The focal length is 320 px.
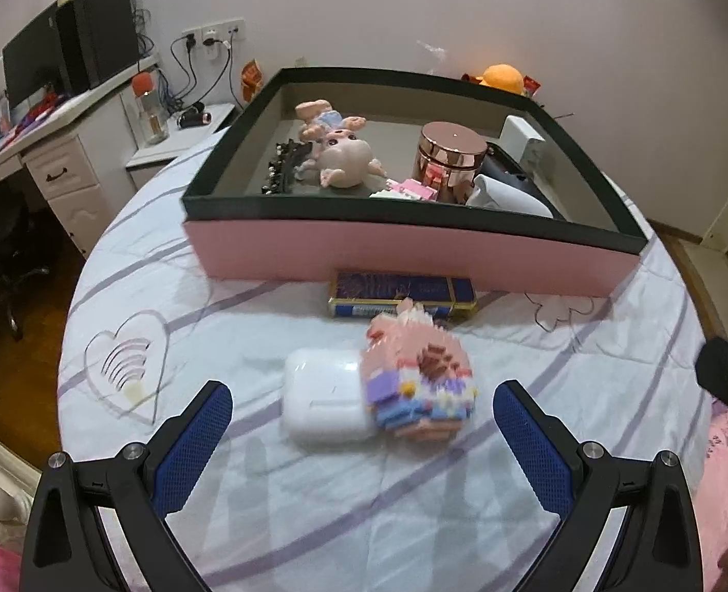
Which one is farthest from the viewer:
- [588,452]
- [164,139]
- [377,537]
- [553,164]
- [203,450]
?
[164,139]

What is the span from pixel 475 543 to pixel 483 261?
0.14 meters

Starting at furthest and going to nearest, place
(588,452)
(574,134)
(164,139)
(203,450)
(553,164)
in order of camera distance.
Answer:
(574,134) > (164,139) > (553,164) > (203,450) > (588,452)

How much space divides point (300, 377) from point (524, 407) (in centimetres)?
8.9

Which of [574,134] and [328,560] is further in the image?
[574,134]

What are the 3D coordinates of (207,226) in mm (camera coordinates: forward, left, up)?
(144, 79, 35)

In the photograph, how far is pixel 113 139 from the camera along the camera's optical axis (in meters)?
0.66

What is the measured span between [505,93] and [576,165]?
0.421 ft

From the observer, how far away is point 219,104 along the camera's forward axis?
969mm

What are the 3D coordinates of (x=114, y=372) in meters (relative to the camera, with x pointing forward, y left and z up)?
(0.131, 0.137, -0.043)

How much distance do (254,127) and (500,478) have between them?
0.920 ft

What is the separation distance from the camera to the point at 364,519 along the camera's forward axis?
0.11 metres

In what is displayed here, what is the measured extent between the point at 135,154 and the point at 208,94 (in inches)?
14.57

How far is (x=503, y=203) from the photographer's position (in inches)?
5.91

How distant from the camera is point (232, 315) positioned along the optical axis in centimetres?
16.0

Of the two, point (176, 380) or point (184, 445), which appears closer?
point (184, 445)

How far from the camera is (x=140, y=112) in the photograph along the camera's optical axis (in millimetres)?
704

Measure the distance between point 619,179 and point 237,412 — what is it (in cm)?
195.3

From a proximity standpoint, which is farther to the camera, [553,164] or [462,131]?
[553,164]

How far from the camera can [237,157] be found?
191 millimetres

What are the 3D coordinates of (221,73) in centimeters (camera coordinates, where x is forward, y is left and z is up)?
(86.2, 52.0, 81.6)

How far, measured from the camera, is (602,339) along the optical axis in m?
0.16

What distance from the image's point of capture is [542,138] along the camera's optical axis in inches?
9.35
